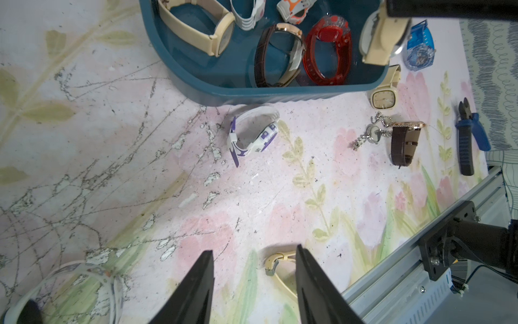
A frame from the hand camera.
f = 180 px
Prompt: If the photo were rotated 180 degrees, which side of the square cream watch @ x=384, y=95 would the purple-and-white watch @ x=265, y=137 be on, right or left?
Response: right

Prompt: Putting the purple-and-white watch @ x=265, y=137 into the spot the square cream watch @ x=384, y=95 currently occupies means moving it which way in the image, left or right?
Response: right

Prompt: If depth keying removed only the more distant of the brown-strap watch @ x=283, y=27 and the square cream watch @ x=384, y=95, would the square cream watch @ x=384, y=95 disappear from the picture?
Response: yes

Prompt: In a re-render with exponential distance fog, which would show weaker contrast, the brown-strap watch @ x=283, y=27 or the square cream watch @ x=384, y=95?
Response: the square cream watch

